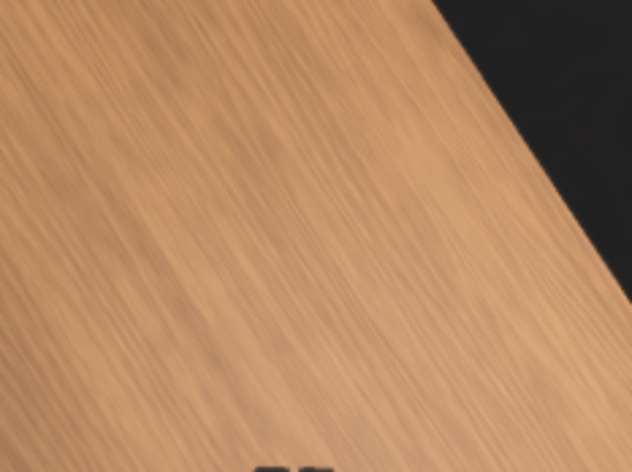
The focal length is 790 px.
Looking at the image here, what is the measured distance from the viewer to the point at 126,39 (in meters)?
0.240

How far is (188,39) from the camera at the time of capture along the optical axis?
246 millimetres

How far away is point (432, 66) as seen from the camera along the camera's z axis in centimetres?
27.0

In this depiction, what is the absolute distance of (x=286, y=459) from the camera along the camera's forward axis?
23.4cm

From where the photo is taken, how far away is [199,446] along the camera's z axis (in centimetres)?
22.7

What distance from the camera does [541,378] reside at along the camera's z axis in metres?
0.262

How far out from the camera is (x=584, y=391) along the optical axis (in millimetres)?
265

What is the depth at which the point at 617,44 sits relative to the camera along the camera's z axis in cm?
66.8
